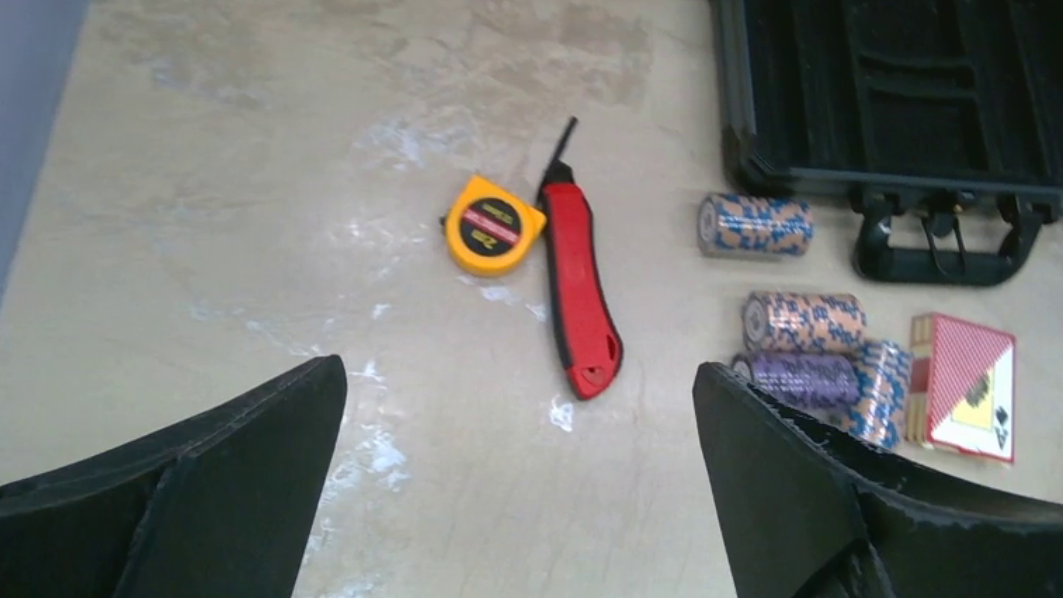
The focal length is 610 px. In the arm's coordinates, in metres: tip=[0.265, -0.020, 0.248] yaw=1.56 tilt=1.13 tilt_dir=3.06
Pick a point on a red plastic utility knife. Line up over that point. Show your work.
Red plastic utility knife: at (577, 289)
Spot straight below the gripper: (479, 418)
Error right in the image ≈ 0.058 m
Error up in the image ≈ 0.080 m
Image right, in the arm's axes = (cos(yaw), sin(yaw)) = (cos(1.56), sin(1.56)) = (0.011, 1.000)
Image up, in the arm's axes = (-sin(yaw), cos(yaw)) = (-1.000, 0.011)
Move = error right × image right + error up × image up = 0.058 × (0.011, 1.000) + 0.080 × (-1.000, 0.011) = (-0.079, 0.059) m
Target = tip + move = (0.265, -0.020) + (-0.079, 0.059) = (0.186, 0.039) m
Distance to move = √((-0.079)² + 0.059²) = 0.099 m
Already lined up (within 0.02 m)? 0.099 ≥ 0.02, so no
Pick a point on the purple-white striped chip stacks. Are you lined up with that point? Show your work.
Purple-white striped chip stacks: at (805, 379)
Spot straight below the gripper: (479, 418)
Error right in the image ≈ 0.198 m
Error up in the image ≈ 0.023 m
Image right, in the arm's axes = (cos(yaw), sin(yaw)) = (cos(1.56), sin(1.56)) = (0.011, 1.000)
Image up, in the arm's axes = (-sin(yaw), cos(yaw)) = (-1.000, 0.011)
Move = error right × image right + error up × image up = 0.198 × (0.011, 1.000) + 0.023 × (-1.000, 0.011) = (-0.021, 0.198) m
Target = tip + move = (0.265, -0.020) + (-0.021, 0.198) = (0.244, 0.178) m
Distance to move = √((-0.021)² + 0.198²) = 0.199 m
Lined up (within 0.02 m)? 0.199 ≥ 0.02, so no
